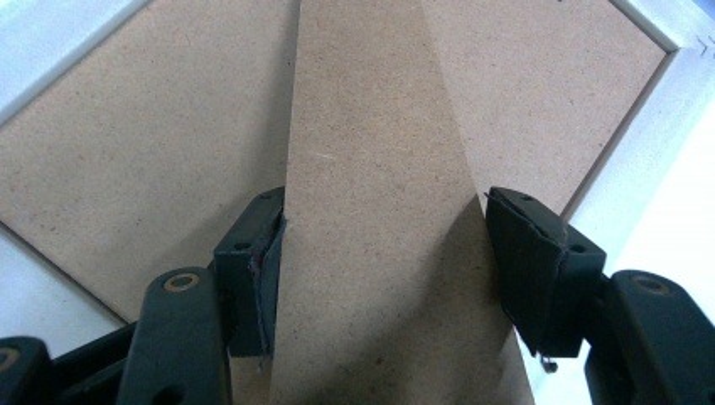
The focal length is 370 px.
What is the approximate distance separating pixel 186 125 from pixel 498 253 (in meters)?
0.11

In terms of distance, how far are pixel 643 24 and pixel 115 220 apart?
0.23m

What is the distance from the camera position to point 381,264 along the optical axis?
87mm

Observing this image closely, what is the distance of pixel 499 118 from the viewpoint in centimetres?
14.7

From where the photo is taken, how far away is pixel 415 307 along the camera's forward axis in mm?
83

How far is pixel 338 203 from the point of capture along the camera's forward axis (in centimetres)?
9.1

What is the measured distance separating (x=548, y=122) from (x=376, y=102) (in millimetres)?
87

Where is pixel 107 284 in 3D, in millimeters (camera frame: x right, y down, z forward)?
(-75, 24, 108)

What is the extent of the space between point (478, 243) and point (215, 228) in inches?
2.85

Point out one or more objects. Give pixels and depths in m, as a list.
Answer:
- brown tapered fibreboard stand leg (371, 211): 0.091 m

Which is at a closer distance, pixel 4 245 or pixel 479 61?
pixel 4 245

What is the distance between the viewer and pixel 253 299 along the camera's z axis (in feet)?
0.23

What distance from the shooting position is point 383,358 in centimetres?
7.9

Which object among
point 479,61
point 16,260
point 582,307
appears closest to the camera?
point 582,307

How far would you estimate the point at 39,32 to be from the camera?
0.386ft

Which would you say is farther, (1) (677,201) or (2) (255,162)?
(1) (677,201)

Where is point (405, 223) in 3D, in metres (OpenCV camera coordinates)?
(0.012, 0.005, 0.091)

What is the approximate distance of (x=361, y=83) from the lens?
0.349 ft
